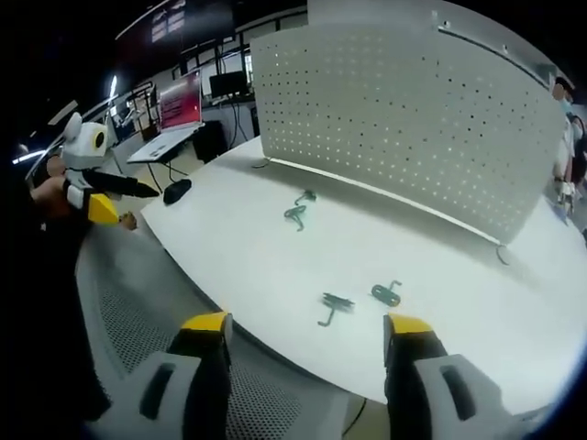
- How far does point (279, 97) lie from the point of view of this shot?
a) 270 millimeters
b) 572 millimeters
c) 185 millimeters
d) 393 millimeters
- d
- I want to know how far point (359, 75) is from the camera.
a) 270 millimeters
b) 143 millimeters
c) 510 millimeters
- a
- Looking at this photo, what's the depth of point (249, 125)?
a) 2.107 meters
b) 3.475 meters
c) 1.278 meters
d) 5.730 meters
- a
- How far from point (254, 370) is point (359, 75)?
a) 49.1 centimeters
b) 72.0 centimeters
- a
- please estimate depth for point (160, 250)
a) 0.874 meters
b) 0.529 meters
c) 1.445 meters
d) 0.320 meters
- d
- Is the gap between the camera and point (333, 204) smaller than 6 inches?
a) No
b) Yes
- a
